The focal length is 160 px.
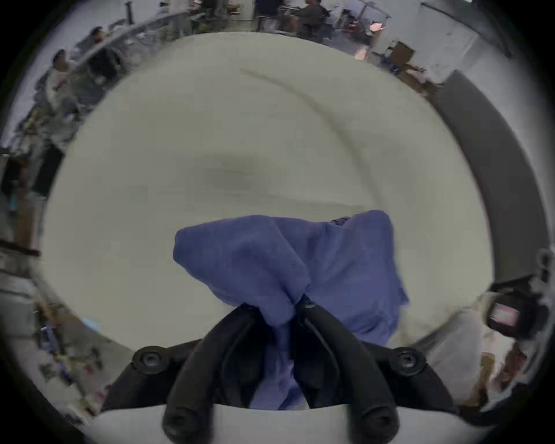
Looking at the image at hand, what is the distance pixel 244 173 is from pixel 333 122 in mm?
242

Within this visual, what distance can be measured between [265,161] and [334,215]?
0.139 metres

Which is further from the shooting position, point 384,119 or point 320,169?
point 384,119

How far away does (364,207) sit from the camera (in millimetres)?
260

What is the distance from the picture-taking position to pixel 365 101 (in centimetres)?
38.8

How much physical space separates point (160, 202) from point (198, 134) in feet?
0.466

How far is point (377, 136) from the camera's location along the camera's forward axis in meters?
0.335

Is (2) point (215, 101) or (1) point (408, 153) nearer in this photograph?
(2) point (215, 101)

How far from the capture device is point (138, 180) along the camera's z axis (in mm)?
214

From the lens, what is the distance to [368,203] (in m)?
0.265

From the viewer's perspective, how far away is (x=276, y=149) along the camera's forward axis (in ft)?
0.871

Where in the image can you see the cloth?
(270, 257)

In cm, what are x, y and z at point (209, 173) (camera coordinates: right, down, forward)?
(-10.6, -7.6, 23.5)

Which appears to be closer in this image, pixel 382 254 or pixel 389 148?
pixel 382 254

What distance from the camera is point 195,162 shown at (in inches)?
9.33

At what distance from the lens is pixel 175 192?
0.219 metres

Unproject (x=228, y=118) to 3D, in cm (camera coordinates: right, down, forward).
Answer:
(-9.6, -20.4, 27.3)

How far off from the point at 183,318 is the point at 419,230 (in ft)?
1.502
